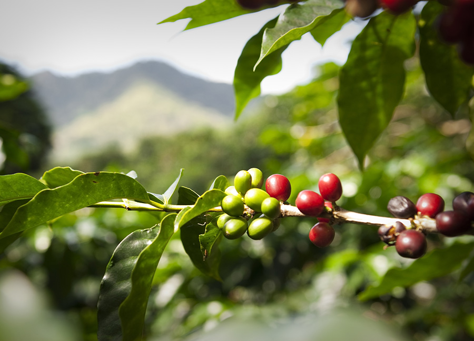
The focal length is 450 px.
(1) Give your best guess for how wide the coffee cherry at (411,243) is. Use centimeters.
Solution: 1.3
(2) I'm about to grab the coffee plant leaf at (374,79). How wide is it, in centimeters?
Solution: 4.1
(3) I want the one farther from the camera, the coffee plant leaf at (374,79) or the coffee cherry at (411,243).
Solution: coffee plant leaf
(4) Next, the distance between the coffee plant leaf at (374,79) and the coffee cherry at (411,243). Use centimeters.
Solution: 12.9
